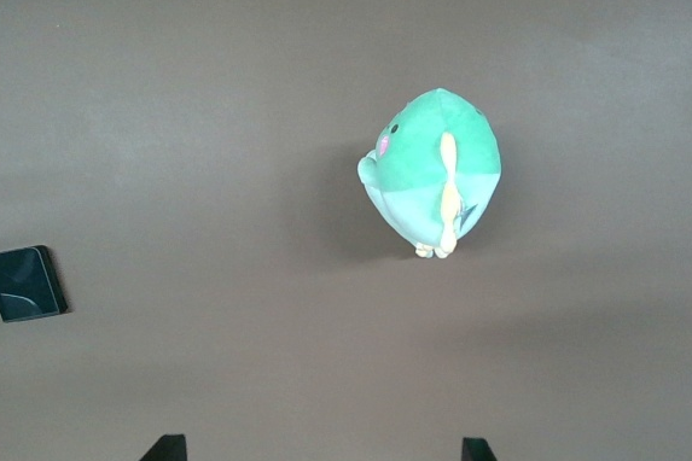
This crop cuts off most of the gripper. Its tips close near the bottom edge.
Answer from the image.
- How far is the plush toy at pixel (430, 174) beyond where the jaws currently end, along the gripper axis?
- 8.4 inches
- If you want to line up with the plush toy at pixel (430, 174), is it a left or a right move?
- right
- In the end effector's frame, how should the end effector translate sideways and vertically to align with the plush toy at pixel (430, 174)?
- right by 2.7 inches and up by 4.6 inches
